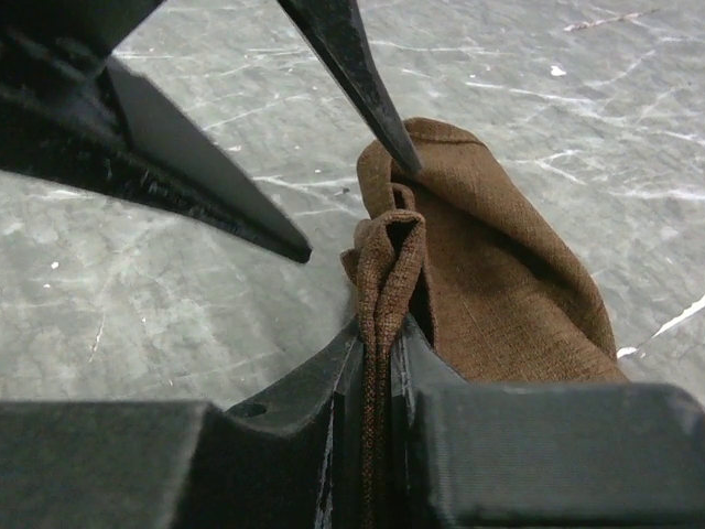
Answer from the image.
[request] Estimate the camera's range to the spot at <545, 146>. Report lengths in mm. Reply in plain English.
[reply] The camera is separated from the spot at <545, 146> by 266 millimeters.
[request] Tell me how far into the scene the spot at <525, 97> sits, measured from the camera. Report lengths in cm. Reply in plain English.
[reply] The spot at <525, 97> is at a depth of 29.7 centimeters.
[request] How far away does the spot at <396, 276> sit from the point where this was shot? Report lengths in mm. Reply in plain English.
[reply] The distance from the camera to the spot at <396, 276> is 128 millimeters.
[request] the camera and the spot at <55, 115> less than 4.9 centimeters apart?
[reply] No
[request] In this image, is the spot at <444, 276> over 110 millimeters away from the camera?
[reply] Yes
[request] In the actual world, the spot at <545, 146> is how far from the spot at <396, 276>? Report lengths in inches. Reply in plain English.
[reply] The real-world distance between the spot at <545, 146> and the spot at <396, 276> is approximately 7.3 inches.
